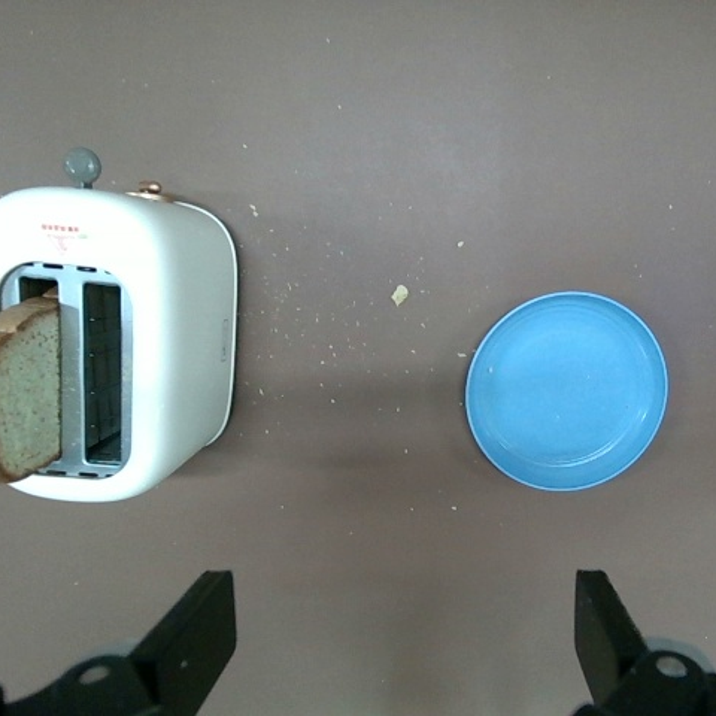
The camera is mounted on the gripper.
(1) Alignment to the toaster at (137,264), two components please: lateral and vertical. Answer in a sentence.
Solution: Aiming the tool tip at the toaster without moving forward requires 196 millimeters to the left and 109 millimeters up.
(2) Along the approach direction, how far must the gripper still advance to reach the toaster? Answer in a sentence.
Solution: Along the tool axis, the toaster sits beyond the tool tip by 232 millimeters.
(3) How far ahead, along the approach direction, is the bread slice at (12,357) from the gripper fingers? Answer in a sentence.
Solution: For the fingertips to be even with the bread slice at (12,357), the arm must advance 186 millimeters.
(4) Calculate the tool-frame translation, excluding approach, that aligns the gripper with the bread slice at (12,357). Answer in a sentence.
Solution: To center the bread slice at (12,357) on the tool axis, the gripper moves 250 millimeters to the left and 50 millimeters up.
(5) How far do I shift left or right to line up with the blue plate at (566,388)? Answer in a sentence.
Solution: I need to move sideways to line up with the blue plate, and the move is 132 millimeters to the right.
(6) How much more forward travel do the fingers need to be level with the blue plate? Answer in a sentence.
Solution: Depth-wise, along the approach, the blue plate lies in front of the fingers by 416 millimeters.
